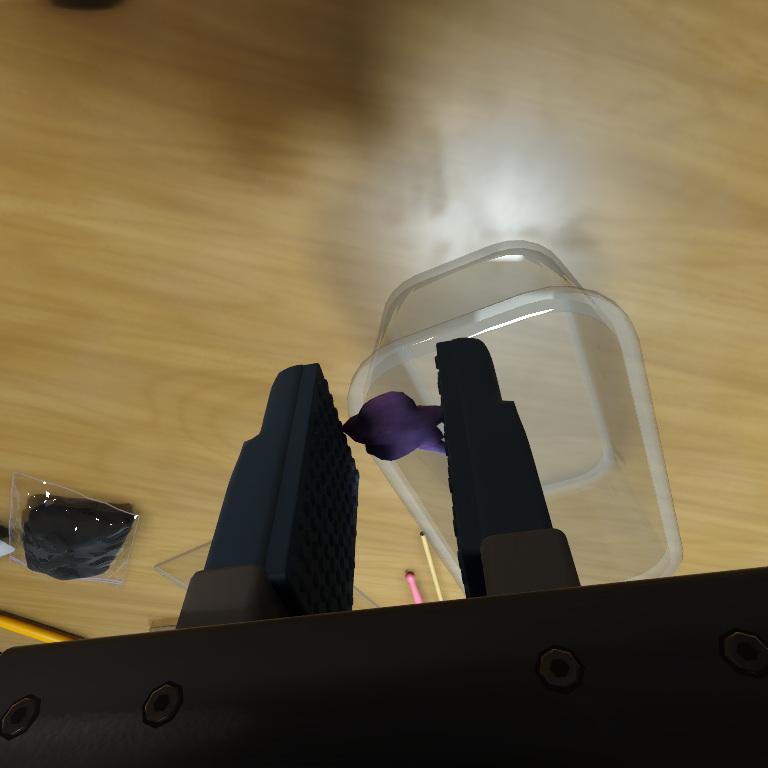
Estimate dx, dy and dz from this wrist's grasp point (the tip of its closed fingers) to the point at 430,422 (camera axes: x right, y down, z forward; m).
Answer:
(0.008, 0.001, -0.007)

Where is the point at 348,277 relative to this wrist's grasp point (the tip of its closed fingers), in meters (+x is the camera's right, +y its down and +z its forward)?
(-0.016, -0.048, 0.084)

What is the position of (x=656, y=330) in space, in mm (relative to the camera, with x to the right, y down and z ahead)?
(111, -22, 228)

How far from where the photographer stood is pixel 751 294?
217 millimetres

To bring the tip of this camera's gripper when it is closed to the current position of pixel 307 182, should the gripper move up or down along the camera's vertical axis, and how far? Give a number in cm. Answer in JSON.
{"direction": "up", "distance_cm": 7.6}

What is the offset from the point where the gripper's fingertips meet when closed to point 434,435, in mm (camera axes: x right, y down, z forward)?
(9, 4, -2)

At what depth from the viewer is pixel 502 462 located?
0.087 meters

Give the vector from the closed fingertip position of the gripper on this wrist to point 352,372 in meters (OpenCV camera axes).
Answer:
(-0.016, -0.012, 0.112)

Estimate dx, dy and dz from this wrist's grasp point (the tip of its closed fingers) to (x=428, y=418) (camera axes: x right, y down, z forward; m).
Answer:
(0.008, 0.000, -0.007)

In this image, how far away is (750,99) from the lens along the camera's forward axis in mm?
174

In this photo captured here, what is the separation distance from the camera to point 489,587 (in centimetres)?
7.1

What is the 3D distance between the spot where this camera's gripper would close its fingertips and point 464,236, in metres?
0.098

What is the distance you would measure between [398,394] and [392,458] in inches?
0.63

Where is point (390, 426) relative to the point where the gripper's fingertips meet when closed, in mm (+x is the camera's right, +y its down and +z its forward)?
(-1, 2, -7)

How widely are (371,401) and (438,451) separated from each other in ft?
0.070

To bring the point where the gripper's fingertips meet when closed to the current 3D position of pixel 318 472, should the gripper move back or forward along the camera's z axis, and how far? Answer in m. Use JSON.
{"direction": "back", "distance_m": 0.024}

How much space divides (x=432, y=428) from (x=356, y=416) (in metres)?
0.018

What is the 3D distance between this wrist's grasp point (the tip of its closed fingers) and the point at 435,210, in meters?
0.097

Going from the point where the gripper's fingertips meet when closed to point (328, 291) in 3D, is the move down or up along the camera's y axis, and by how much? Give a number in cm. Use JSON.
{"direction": "up", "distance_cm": 4.3}

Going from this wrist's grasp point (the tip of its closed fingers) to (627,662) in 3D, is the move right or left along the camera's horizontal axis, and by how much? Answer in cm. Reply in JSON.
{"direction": "right", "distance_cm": 2.2}
